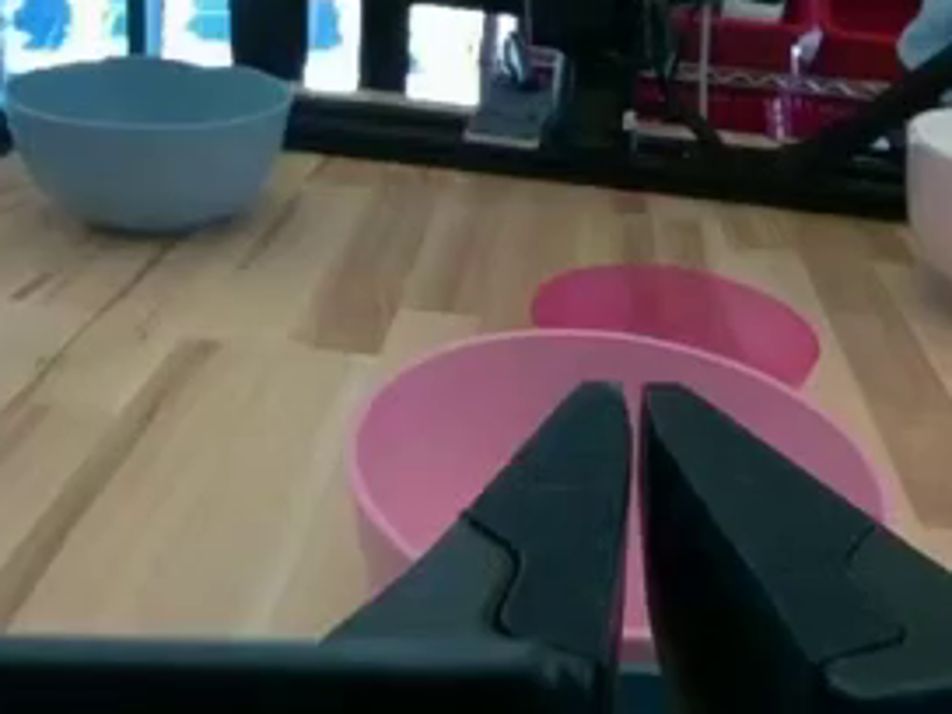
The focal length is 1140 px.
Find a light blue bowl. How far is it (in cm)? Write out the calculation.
Location: (148, 138)
Opposite edges: (11, 133), (276, 158)
Span in the image = sqrt((276 - 11)**2 + (158 - 133)**2) = 266 px
True span ~ 13.2 cm
Distance = focal length * true span / span in the image = 1140 * 13.2 / 266 = 56.6 cm
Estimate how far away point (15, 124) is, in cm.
57.1
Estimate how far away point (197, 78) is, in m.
0.674
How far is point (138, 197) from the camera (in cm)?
57.7
